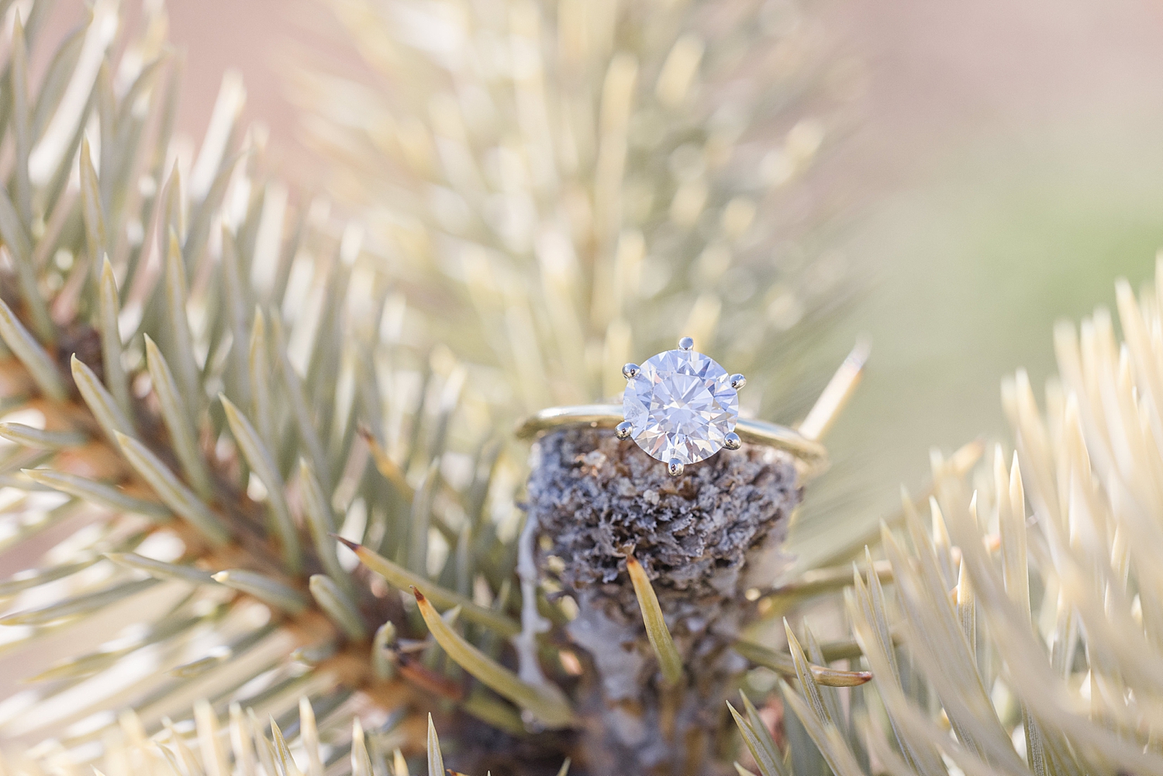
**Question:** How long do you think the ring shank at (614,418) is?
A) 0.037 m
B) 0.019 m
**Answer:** B)

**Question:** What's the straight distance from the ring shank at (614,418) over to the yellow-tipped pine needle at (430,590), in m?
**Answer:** 0.015 m

